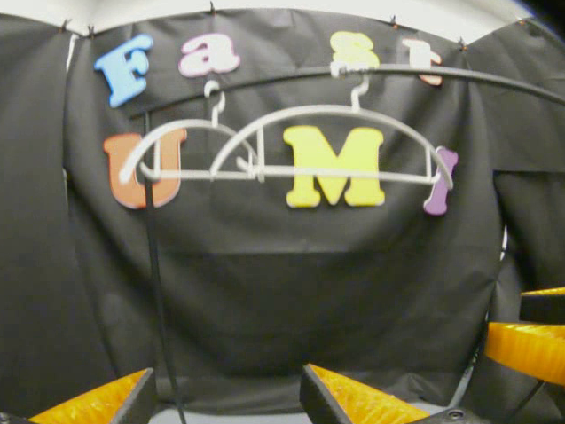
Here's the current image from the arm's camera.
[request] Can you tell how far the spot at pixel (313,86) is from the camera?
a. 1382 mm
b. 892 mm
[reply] b
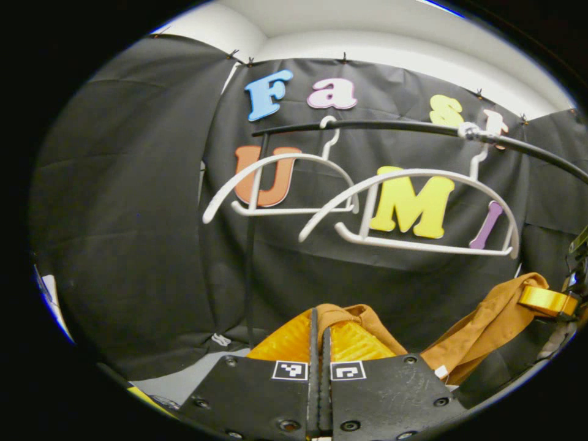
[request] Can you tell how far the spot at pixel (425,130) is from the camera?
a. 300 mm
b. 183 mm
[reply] b
